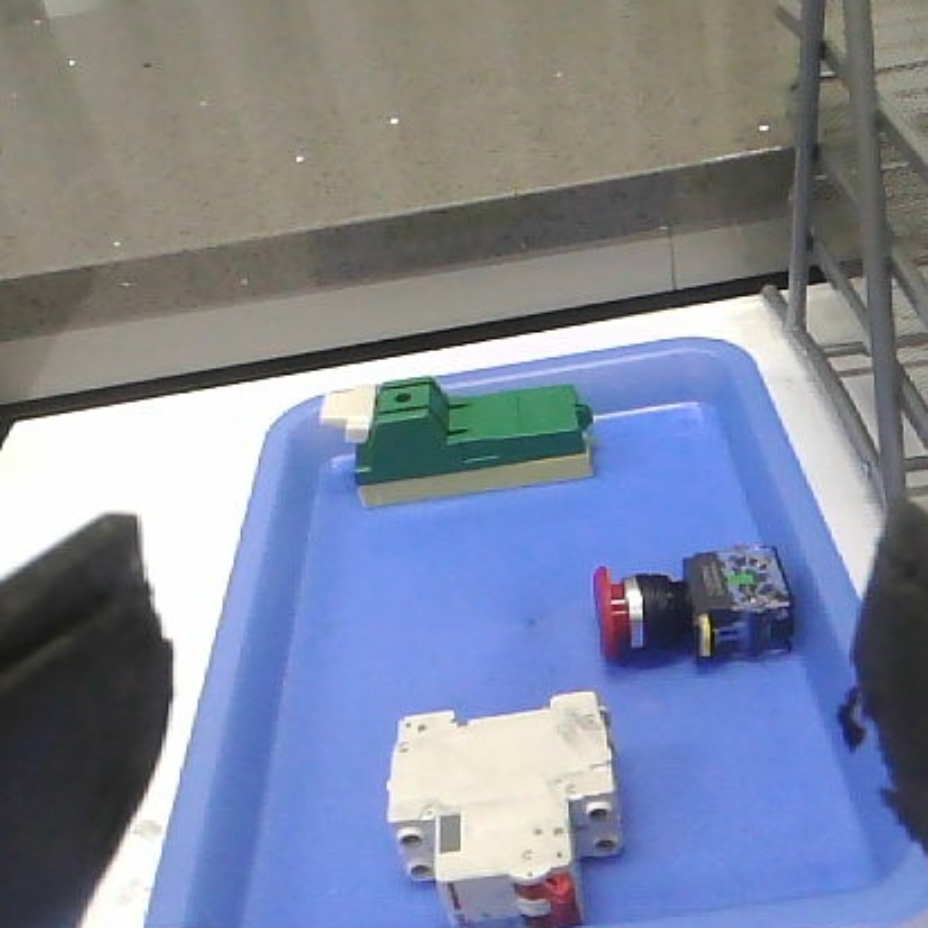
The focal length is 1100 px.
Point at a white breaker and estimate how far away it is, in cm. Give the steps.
Position in the image: (499, 801)
Opposite edges: (395, 831), (616, 804)
Size in the image = √((616 − 395)² + (831 − 804)²) = 223 px
Physical size ≈ 7.3 cm
Distance from the camera = focal length × physical size / size in the image = 1100 × 7.3 / 223 = 36.0 cm
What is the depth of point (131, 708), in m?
0.097
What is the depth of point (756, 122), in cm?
66.2
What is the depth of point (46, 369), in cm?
67.8
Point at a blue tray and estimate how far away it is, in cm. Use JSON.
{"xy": [369, 616], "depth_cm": 49.5}
